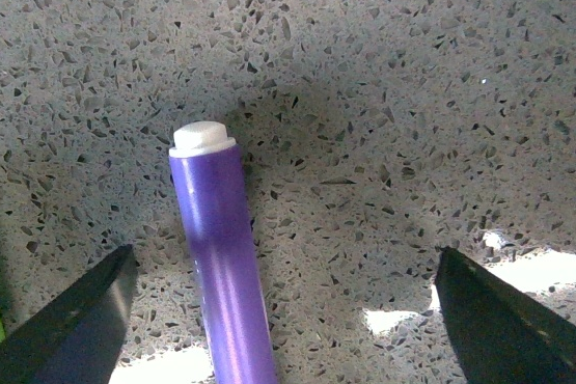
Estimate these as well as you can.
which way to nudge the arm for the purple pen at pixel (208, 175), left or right left
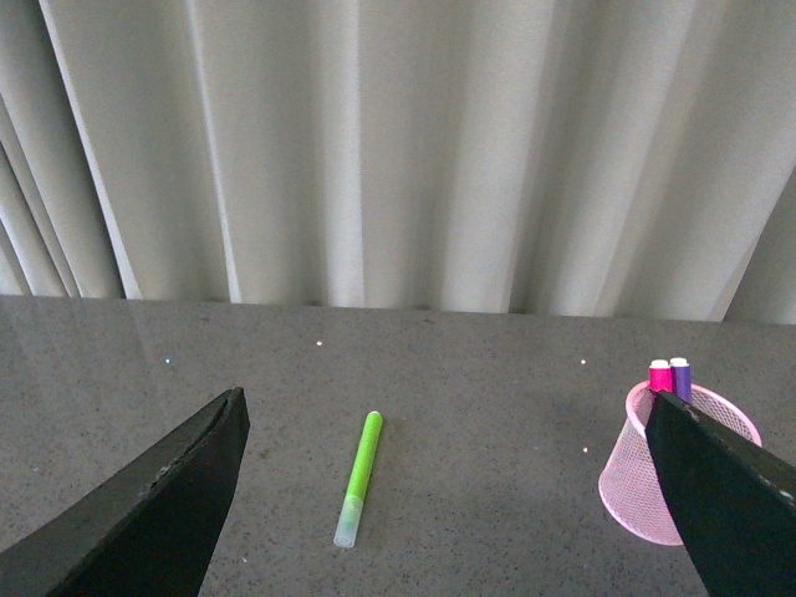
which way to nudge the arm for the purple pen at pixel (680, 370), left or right right
